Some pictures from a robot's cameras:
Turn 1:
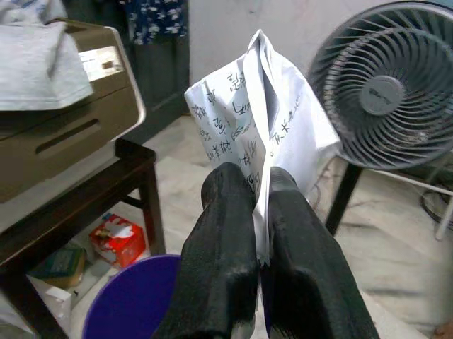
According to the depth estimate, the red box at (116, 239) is 882 mm from the camera.
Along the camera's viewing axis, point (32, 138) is 427 mm out.
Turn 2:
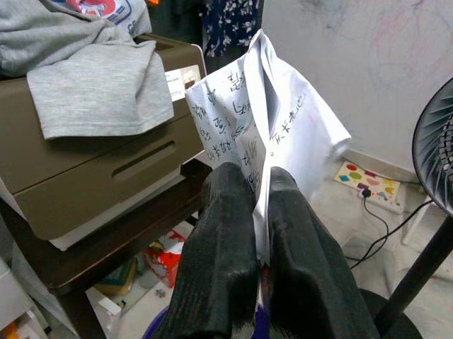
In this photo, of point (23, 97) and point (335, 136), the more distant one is point (23, 97).
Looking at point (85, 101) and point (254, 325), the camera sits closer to point (254, 325).
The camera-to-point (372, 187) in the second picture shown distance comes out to 1304 mm.
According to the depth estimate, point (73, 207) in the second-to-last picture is 560 mm from the camera.
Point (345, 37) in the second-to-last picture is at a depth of 455 mm.
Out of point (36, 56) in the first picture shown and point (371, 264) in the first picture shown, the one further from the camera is point (371, 264) in the first picture shown.
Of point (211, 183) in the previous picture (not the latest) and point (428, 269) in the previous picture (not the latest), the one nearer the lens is point (211, 183) in the previous picture (not the latest).
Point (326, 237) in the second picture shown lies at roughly 63 mm from the camera.
